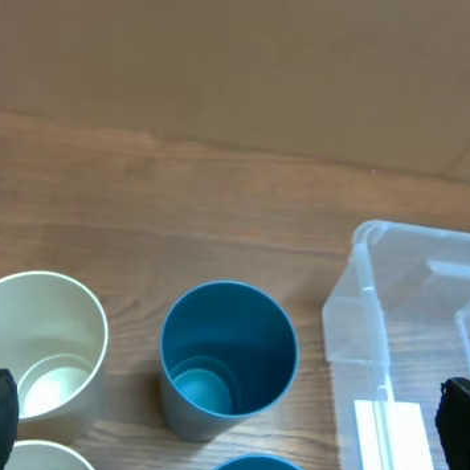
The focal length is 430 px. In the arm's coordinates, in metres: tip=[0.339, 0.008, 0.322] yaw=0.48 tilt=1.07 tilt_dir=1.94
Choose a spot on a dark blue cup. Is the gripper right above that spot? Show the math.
Dark blue cup: at (227, 348)
Going straight down, the gripper lands: below the image
Offset right in the image ~ 0.052 m
Offset up in the image ~ 0.114 m
Image right, in the arm's axes = (cos(yaw), sin(yaw)) = (cos(0.48), sin(0.48)) = (0.887, 0.462)
Image up, in the arm's axes = (-sin(yaw), cos(yaw)) = (-0.462, 0.887)
Move = offset right * image right + offset up * image up = 0.052 * (0.887, 0.462) + 0.114 * (-0.462, 0.887) = (-0.007, 0.125) m
New position = tip + move = (0.339, 0.008) + (-0.007, 0.125) = (0.332, 0.133) m
Length of the move = sqrt((-0.007)**2 + 0.125**2) = 0.125 m
Lined up (within 0.02 m)? 0.125 >= 0.02, so no
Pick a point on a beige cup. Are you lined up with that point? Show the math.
Beige cup: at (31, 326)
Going straight down, the gripper lands: below the image
Offset right in the image ~ -0.108 m
Offset up in the image ~ 0.102 m
Image right, in the arm's axes = (cos(yaw), sin(yaw)) = (cos(0.48), sin(0.48)) = (0.887, 0.462)
Image up, in the arm's axes = (-sin(yaw), cos(yaw)) = (-0.462, 0.887)
Move = offset right * image right + offset up * image up = -0.108 * (0.887, 0.462) + 0.102 * (-0.462, 0.887) = (-0.143, 0.041) m
New position = tip + move = (0.339, 0.008) + (-0.143, 0.041) = (0.196, 0.049) m
Length of the move = sqrt((-0.143)**2 + 0.041**2) = 0.149 m
Lined up (within 0.02 m)? 0.149 >= 0.02, so no
